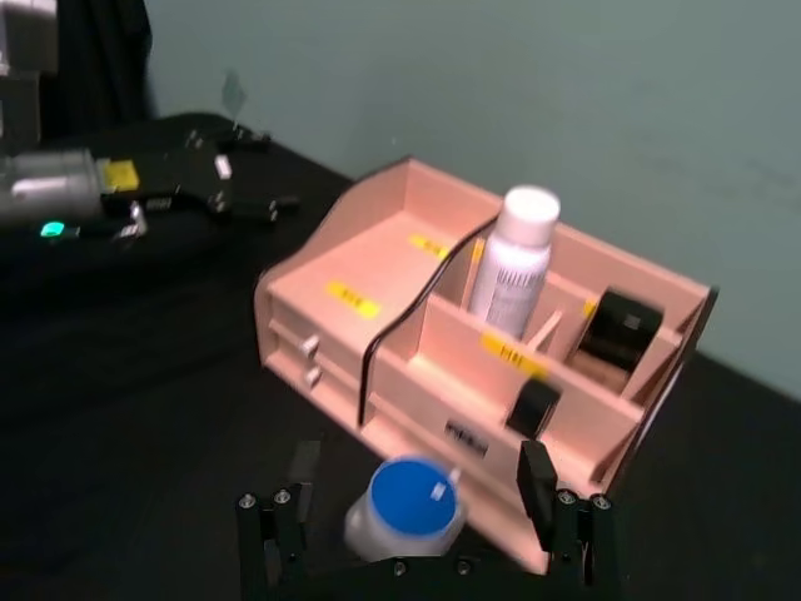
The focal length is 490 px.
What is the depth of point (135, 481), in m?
0.335
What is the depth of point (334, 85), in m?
0.666
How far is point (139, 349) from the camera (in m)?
0.425
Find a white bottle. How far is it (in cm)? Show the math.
Location: (510, 278)
Opposite edges: (495, 326), (537, 187)
Size in the image = sqrt((537 - 495)**2 + (326 - 187)**2) = 145 px
Physical size ~ 9.6 cm
Depth = focal length * physical size / size in the image = 490 * 9.6 / 145 = 32.4 cm
